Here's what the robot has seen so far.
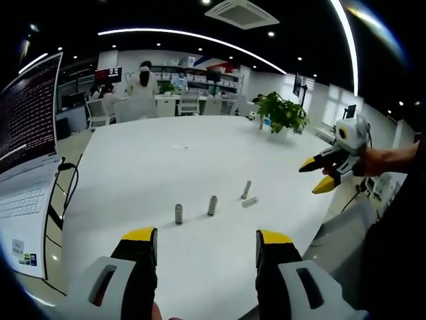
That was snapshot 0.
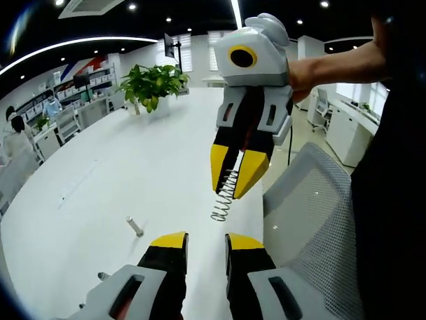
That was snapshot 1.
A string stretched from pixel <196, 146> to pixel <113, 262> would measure 17.0 inches.
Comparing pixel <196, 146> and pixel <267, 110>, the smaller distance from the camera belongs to pixel <267, 110>.
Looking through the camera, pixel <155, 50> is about 180.3 inches away.
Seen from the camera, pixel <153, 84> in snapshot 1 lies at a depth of 24.6 inches.
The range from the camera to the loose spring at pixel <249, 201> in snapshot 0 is 14.7 inches.
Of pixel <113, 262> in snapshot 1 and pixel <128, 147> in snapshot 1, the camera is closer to pixel <113, 262> in snapshot 1.
